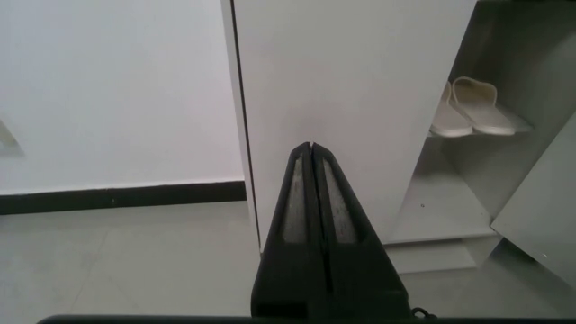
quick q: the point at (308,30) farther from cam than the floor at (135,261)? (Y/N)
N.
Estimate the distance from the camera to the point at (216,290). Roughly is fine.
64 centimetres.
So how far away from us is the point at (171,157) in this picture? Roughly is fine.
72 centimetres.
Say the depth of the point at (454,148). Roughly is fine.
71 centimetres.
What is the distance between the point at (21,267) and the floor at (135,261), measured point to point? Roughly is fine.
26 centimetres.
